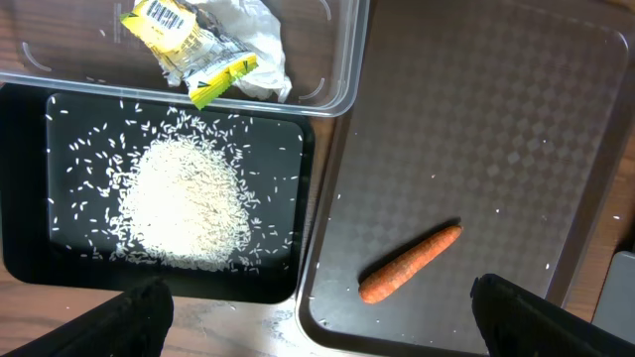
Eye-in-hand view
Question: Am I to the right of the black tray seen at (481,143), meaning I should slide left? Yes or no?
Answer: No

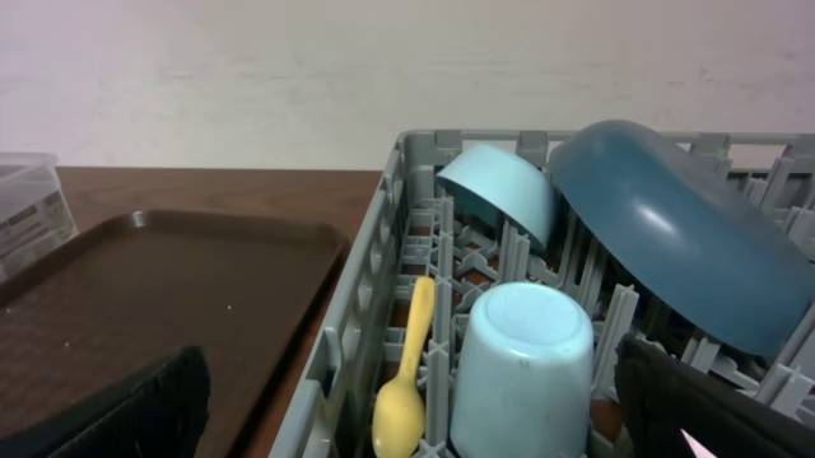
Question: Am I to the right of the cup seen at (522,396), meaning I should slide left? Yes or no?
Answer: No

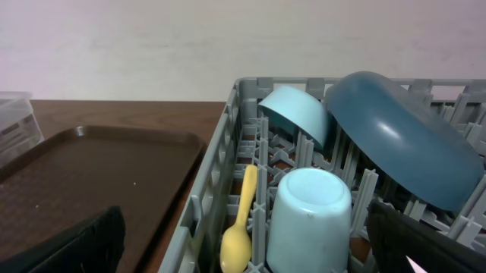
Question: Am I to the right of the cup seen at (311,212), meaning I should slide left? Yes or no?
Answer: No

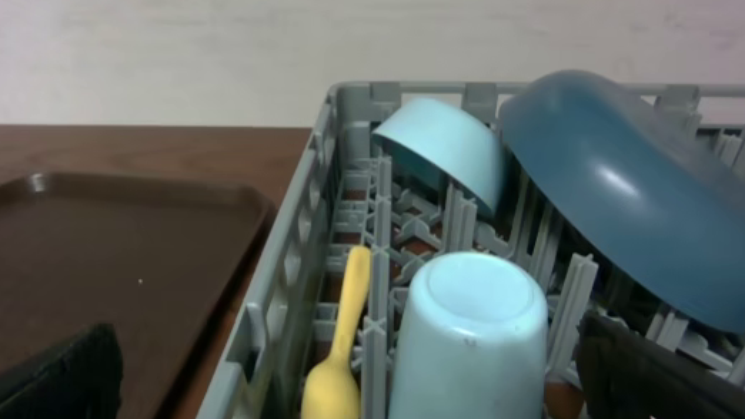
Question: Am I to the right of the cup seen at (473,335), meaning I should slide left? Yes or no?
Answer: No

